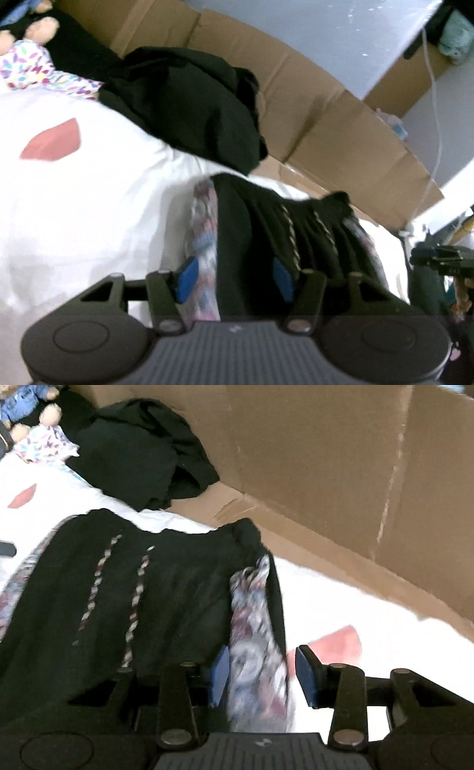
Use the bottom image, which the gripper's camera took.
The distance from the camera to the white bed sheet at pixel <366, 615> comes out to 267 mm.
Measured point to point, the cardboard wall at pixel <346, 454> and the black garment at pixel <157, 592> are 229 mm apart.
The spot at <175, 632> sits 264 mm from the camera.
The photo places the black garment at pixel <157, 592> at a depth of 289 mm.
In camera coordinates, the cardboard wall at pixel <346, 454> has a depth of 247 mm.
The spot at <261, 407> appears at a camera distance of 285 mm.
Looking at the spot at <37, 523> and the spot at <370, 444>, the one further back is the spot at <37, 523>.
